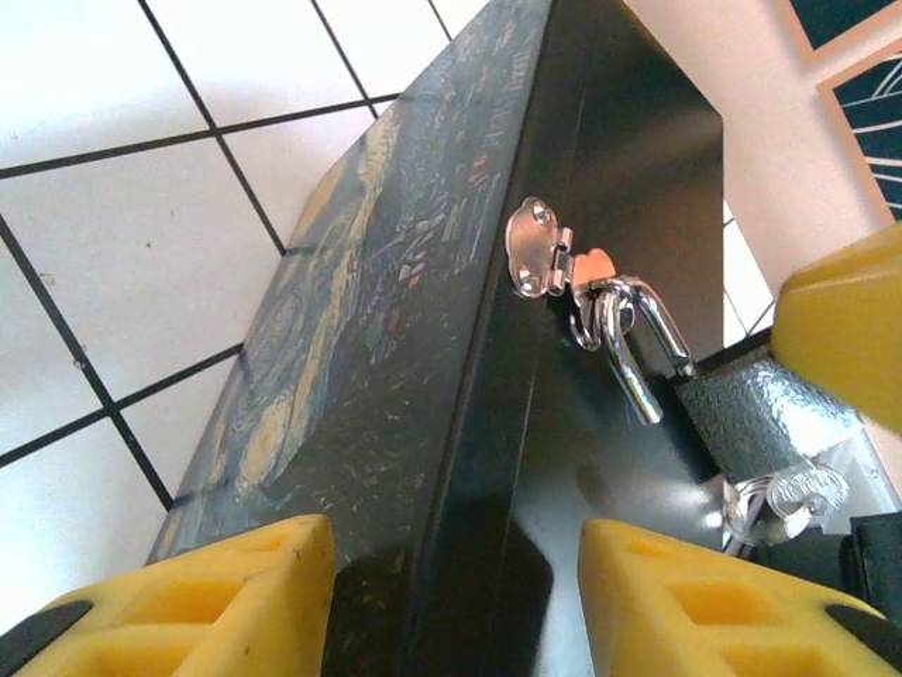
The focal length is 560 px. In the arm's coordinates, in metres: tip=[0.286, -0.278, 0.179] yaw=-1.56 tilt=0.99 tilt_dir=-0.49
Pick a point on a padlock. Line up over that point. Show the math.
Padlock: at (742, 416)
Where the gripper would land: (456, 544)
Gap right in the picture ≈ 0.065 m
Gap up in the picture ≈ 0.027 m
Picture right, in the arm's axes = (cos(yaw), sin(yaw)) = (cos(-1.56), sin(-1.56)) = (0.011, -1.000)
Picture up, in the arm's axes = (-sin(yaw), cos(yaw)) = (1.000, 0.011)
Move = gap right * picture right + gap up * picture up = 0.065 * (0.011, -1.000) + 0.027 * (1.000, 0.011) = (0.028, -0.065) m
New position = tip + move = (0.286, -0.278) + (0.028, -0.065) = (0.314, -0.343) m
Length of the move = sqrt(0.028^2 + (-0.065)^2) = 0.071 m
Already lined up (within 0.02 m)? 0.071 >= 0.02, so no
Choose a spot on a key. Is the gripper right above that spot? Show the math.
Key: at (784, 497)
Where the gripper would land: (456, 544)
Gap right in the picture ≈ 0.083 m
Gap up in the picture ≈ 0.011 m
Picture right, in the arm's axes = (cos(yaw), sin(yaw)) = (cos(-1.56), sin(-1.56)) = (0.011, -1.000)
Picture up, in the arm's axes = (-sin(yaw), cos(yaw)) = (1.000, 0.011)
Move = gap right * picture right + gap up * picture up = 0.083 * (0.011, -1.000) + 0.011 * (1.000, 0.011) = (0.012, -0.083) m
New position = tip + move = (0.286, -0.278) + (0.012, -0.083) = (0.298, -0.361) m
Length of the move = sqrt(0.012^2 + (-0.083)^2) = 0.084 m
Lined up (within 0.02 m)? 0.084 >= 0.02, so no
